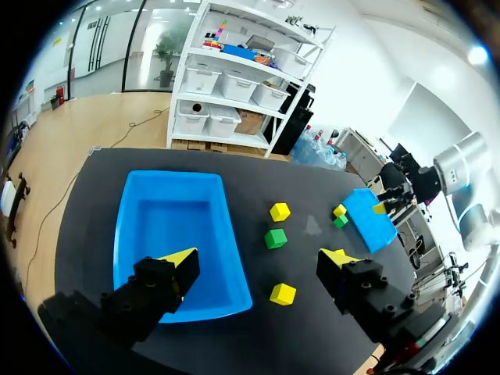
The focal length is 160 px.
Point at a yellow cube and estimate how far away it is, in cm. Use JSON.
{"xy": [283, 293], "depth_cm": 23.1}
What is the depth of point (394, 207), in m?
0.27
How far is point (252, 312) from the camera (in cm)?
21.8
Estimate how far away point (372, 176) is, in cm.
248.0
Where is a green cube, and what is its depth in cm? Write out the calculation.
Position in the image: (275, 237)
Opposite edges: (265, 241), (285, 235)
Size in pixels = √((285 - 265)² + (241 - 235)²) = 21 px
Real size ≈ 4.1 cm
Distance from the camera = focal length · real size / size in pixels = 160 · 4.1 / 21 = 31.2 cm
